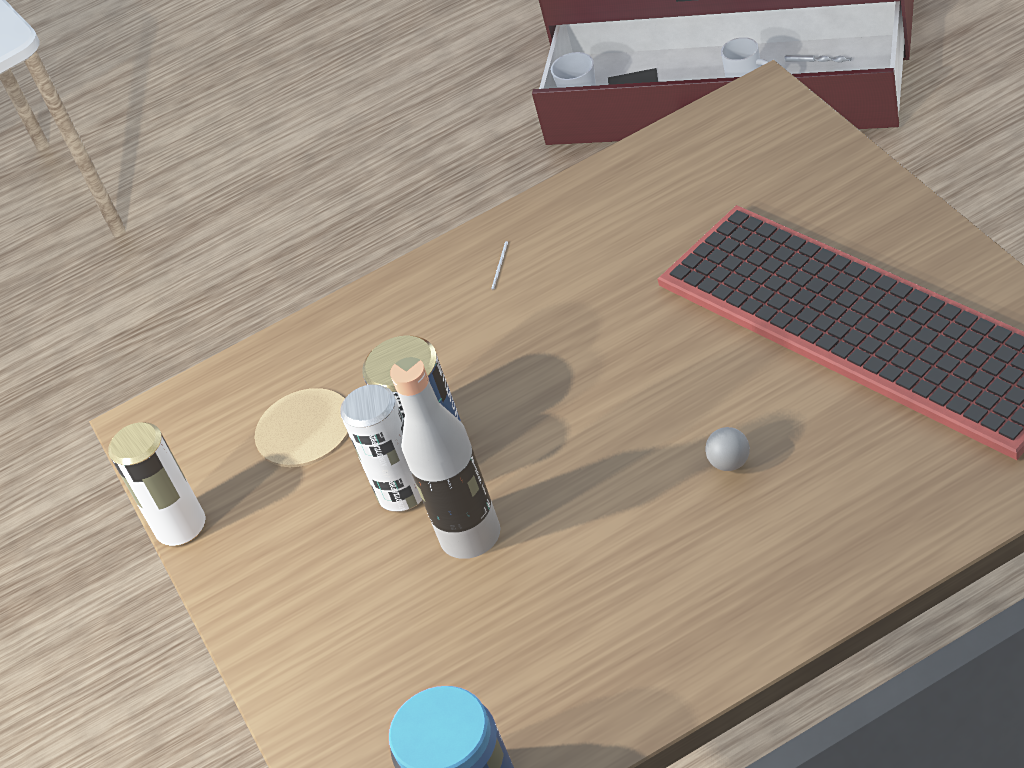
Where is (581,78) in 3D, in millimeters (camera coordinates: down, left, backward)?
(-556, -127, -3429)

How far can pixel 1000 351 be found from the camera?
1.780 m

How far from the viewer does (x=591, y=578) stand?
1.727 m

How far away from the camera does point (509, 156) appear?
11.491 ft

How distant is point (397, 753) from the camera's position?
1.512m

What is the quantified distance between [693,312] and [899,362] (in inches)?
9.14

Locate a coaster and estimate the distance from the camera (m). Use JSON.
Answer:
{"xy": [301, 428], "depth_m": 1.936}

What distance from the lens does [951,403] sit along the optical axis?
5.744 feet

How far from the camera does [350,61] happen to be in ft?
12.537

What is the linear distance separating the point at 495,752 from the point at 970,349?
619 millimetres

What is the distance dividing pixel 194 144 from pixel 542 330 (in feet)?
6.402

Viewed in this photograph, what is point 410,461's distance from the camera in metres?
1.688

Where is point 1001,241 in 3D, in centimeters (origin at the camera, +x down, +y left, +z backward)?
(-23.3, -79.9, -307.3)

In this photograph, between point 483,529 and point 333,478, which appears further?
point 333,478

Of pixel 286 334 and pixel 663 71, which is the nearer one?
pixel 286 334

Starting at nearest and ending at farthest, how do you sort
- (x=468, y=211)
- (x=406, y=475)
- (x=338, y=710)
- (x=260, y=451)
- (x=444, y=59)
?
(x=338, y=710), (x=406, y=475), (x=260, y=451), (x=468, y=211), (x=444, y=59)

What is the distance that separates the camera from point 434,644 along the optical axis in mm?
1716

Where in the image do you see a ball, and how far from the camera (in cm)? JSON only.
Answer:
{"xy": [727, 449], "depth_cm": 174.8}

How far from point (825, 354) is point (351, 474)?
0.483 meters
